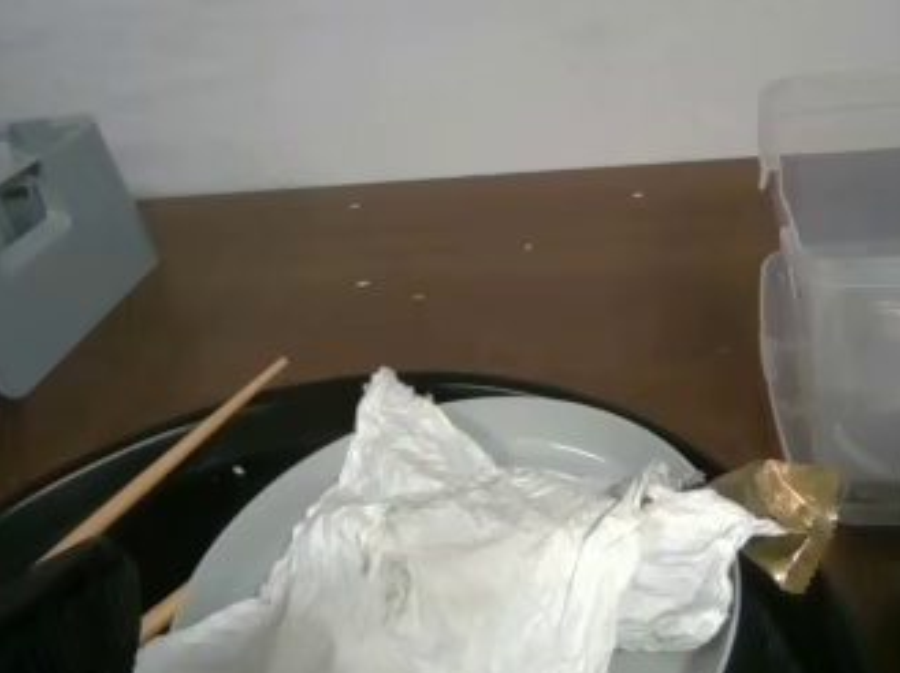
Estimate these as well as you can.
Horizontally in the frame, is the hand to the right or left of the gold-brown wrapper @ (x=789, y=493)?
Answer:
left
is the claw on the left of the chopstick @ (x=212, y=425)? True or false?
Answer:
false
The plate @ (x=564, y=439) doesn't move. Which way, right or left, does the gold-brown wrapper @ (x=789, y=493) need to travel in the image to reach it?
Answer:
left
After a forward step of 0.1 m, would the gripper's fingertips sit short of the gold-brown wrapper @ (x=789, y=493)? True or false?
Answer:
true
